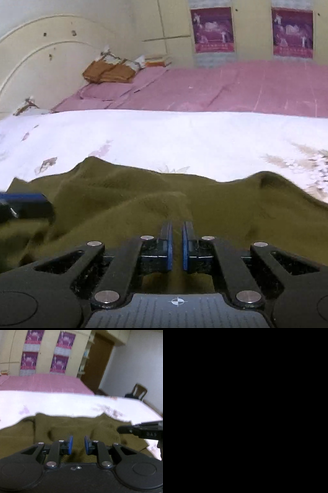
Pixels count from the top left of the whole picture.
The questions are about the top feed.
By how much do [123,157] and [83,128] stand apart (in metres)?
0.18

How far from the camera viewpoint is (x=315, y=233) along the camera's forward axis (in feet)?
0.63

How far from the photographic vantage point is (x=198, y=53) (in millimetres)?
2082

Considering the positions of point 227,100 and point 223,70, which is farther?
point 223,70

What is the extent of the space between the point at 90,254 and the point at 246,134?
0.35m

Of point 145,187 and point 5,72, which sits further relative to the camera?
point 5,72

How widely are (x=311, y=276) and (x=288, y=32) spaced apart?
7.197 feet

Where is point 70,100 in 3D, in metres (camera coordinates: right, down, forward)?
(-0.606, -0.408, 1.441)

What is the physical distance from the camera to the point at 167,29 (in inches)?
79.59

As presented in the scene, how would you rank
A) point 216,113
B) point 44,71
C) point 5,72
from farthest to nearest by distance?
point 44,71
point 5,72
point 216,113

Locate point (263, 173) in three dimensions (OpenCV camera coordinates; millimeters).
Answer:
(114, 11, 261)

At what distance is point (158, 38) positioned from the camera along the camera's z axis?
2111 mm

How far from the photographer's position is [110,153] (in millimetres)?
408

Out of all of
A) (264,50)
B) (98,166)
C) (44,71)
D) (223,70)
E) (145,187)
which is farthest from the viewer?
(264,50)

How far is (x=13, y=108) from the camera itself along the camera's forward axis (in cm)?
111.0

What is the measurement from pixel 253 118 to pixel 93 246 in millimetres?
398

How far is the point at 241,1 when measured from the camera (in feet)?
5.35

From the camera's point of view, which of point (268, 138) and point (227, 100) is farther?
point (227, 100)

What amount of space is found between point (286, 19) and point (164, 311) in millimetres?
2214

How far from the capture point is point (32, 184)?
0.36 meters

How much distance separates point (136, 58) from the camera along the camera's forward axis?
7.030ft

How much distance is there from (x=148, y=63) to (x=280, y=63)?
1.14 m

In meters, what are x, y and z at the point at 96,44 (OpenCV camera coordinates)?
(-0.528, -0.912, 1.636)
